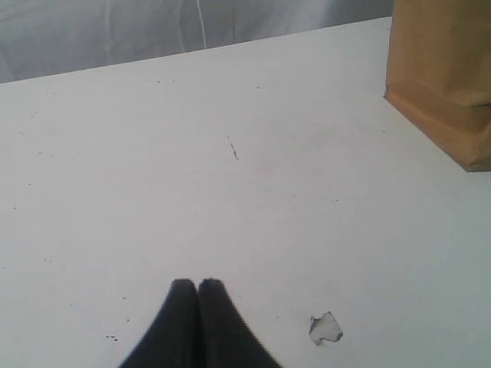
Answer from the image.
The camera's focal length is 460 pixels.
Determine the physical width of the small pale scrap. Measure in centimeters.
1.9 cm

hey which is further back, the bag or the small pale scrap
I think the bag.

